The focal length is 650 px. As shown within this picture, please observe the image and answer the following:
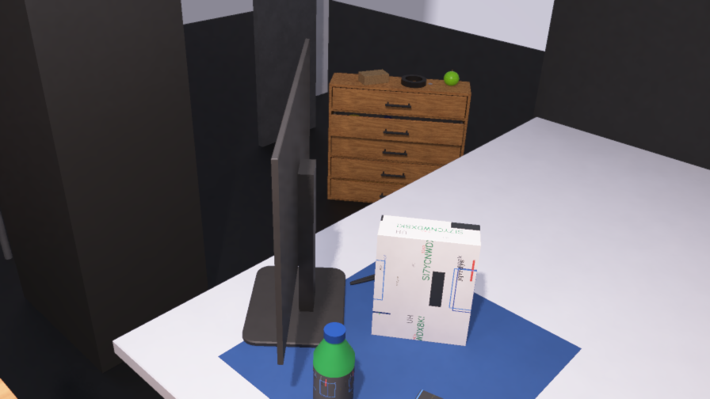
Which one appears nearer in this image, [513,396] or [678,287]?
[513,396]

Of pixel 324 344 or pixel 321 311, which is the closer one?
pixel 324 344

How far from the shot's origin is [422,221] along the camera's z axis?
1.04m

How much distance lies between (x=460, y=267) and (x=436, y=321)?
0.12 meters

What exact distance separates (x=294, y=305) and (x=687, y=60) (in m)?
1.23

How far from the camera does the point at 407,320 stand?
3.531 feet

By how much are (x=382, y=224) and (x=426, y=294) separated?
0.14m

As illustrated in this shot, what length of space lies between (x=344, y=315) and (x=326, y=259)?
178mm

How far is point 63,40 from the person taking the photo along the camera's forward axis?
157.8cm

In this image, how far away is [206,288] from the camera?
2.25 metres

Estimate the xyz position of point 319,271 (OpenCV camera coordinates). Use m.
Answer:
(-0.068, 0.138, 1.242)

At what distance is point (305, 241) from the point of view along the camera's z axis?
1.06 metres

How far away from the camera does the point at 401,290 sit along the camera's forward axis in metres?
1.05

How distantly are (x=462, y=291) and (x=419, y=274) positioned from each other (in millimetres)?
75

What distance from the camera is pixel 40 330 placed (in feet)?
7.25

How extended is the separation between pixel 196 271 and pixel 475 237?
1400 millimetres

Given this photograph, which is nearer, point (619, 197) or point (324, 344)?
point (324, 344)

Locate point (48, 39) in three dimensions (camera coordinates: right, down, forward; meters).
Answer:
(-0.734, -0.385, 1.550)

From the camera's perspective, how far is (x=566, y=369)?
3.435 feet

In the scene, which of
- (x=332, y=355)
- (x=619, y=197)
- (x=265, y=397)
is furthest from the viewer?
(x=619, y=197)

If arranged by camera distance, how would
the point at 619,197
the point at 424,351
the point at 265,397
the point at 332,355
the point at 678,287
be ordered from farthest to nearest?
the point at 619,197
the point at 678,287
the point at 424,351
the point at 265,397
the point at 332,355

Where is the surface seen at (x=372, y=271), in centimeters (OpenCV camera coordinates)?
(3.3, 14.2, 126.3)

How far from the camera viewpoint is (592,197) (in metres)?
1.56
